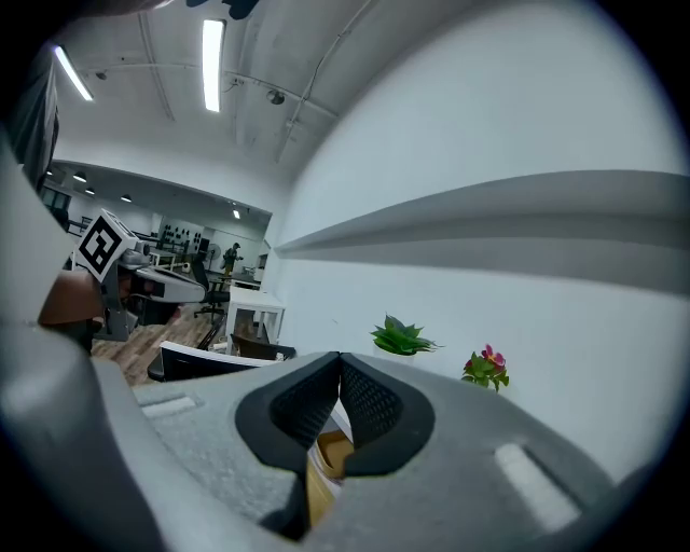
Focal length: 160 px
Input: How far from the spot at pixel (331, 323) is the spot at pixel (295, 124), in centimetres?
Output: That's roughly 244.0 centimetres.
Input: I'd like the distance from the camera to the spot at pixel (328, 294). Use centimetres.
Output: 104.0 centimetres or so.
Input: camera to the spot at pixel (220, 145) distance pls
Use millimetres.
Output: Somewhere near 2047 millimetres.
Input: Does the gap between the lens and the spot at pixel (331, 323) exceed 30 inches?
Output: Yep
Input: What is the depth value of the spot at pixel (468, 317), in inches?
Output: Close to 14.8 inches.
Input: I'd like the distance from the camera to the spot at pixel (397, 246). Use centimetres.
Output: Around 65.4 centimetres.
